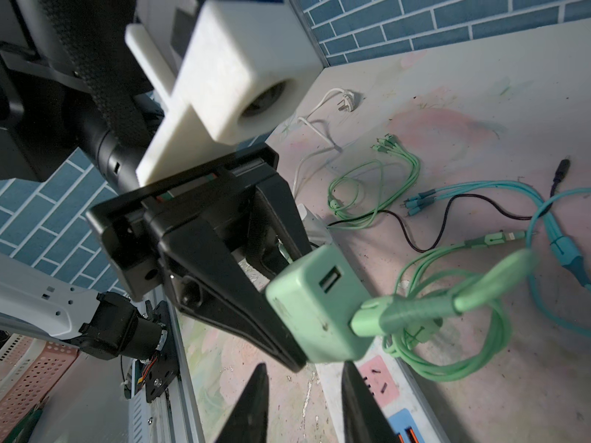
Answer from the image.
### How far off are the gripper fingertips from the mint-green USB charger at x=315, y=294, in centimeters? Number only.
3

